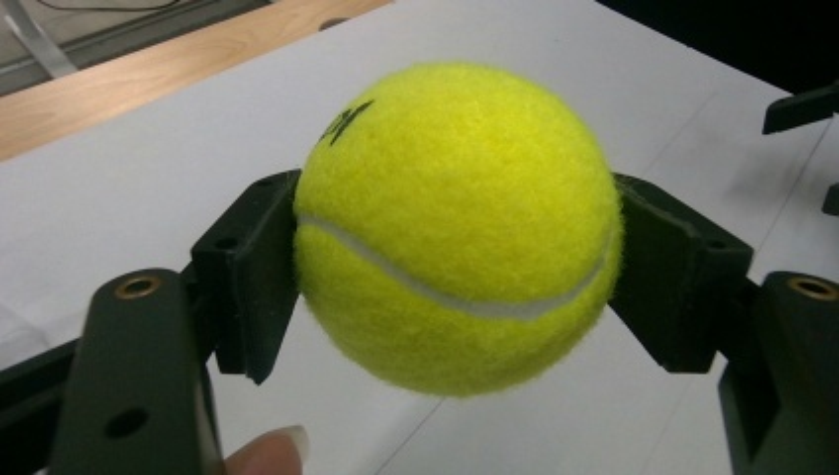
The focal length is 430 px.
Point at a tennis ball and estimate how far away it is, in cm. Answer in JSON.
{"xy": [458, 234], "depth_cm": 7.3}
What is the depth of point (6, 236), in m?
0.241
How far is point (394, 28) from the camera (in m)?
0.413
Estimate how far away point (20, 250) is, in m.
0.237
